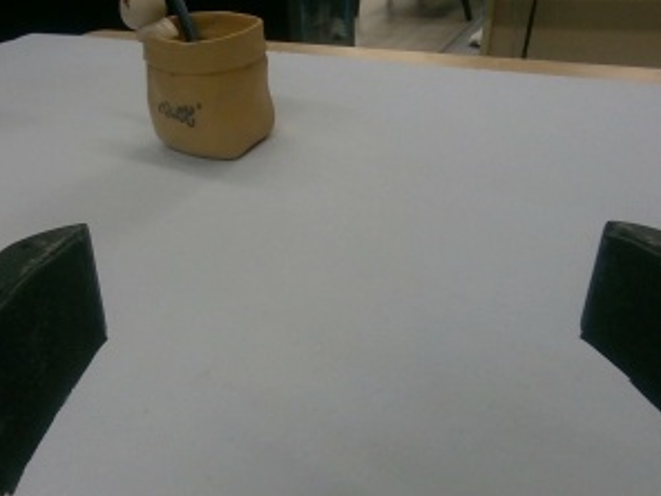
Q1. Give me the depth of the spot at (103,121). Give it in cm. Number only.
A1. 39

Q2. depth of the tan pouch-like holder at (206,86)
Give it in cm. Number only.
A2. 29

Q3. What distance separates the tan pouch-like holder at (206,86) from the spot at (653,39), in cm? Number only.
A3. 148

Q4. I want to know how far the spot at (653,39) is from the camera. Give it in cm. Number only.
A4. 133

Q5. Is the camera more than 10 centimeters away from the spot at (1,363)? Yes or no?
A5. no

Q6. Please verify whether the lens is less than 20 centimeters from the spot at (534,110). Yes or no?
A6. no

